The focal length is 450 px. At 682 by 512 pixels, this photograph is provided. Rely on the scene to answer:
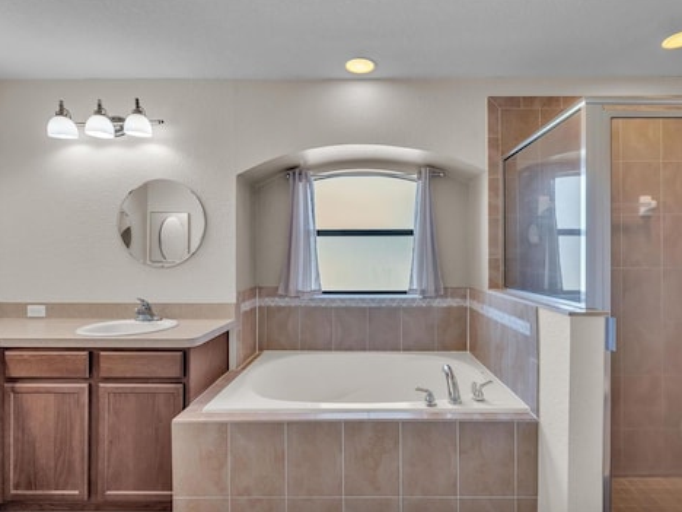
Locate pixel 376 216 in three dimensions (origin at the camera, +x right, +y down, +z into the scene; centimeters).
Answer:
(29, -31, 350)

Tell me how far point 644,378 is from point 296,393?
6.70 ft

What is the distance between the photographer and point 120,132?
290 centimetres

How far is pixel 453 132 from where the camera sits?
9.25 feet

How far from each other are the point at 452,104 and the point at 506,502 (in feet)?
7.34

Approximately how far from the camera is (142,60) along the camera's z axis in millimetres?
2629

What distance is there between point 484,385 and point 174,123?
2451 millimetres

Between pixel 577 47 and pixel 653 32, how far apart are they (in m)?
0.34

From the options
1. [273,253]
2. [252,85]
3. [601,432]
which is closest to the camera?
[601,432]

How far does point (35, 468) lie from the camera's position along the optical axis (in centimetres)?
233

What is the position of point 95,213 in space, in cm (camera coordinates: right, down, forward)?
(-158, -27, 300)

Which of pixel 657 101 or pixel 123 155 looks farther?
pixel 123 155

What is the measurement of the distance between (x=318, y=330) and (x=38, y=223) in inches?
77.4

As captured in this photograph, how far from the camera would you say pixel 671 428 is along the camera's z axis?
1.75 metres

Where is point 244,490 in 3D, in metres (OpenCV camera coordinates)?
(-0.42, 1.04, 2.02)

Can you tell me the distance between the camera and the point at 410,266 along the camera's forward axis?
345 cm

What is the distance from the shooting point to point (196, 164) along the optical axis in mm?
2939

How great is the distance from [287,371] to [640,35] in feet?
9.21

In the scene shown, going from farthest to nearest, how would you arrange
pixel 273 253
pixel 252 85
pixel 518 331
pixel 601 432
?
pixel 273 253
pixel 252 85
pixel 518 331
pixel 601 432

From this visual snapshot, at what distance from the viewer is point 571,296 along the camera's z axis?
187 cm

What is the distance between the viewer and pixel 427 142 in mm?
2832

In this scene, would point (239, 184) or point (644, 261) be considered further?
point (239, 184)

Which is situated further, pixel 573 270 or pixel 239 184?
pixel 239 184
